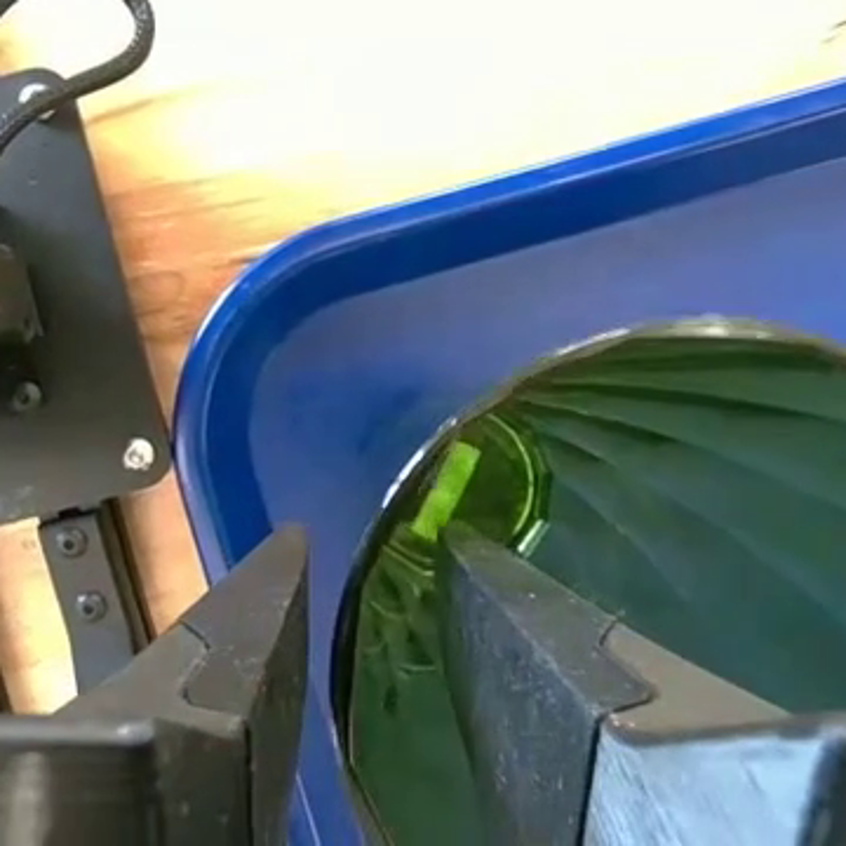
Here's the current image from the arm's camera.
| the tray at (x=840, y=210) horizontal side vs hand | right |
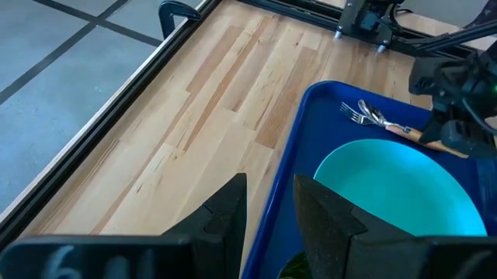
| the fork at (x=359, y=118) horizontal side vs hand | right |
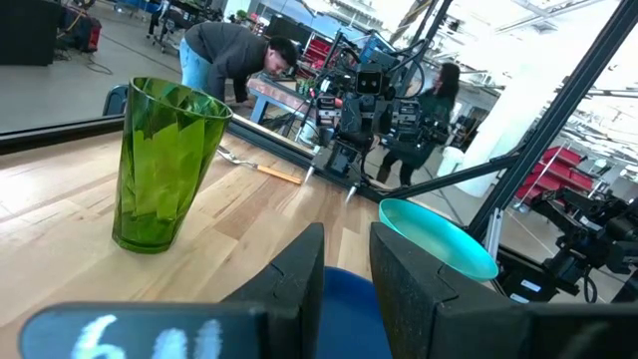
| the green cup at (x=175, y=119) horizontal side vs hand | left |
